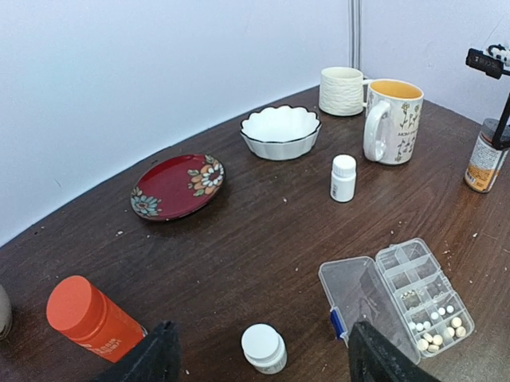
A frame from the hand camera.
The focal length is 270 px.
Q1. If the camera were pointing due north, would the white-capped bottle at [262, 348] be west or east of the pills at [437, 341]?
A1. west

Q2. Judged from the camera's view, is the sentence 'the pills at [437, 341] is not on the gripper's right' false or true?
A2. false

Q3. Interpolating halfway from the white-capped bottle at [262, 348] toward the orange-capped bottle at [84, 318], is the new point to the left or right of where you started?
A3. left

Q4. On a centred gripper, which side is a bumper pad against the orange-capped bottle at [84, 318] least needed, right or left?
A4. right

